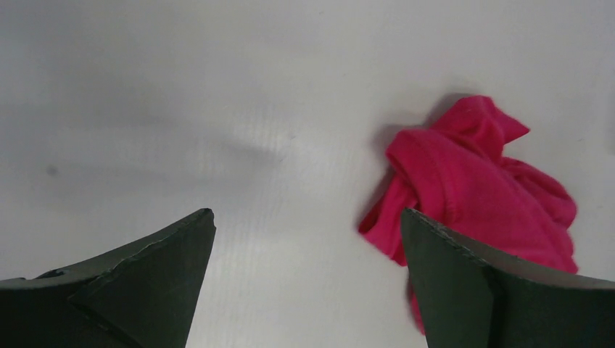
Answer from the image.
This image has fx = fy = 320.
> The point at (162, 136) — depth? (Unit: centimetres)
18.2
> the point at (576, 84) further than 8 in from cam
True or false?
True
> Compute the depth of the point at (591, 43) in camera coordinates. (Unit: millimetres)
354
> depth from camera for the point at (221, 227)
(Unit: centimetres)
20.8
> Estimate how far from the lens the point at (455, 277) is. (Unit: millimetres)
94
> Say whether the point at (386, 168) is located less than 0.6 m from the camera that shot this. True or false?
True
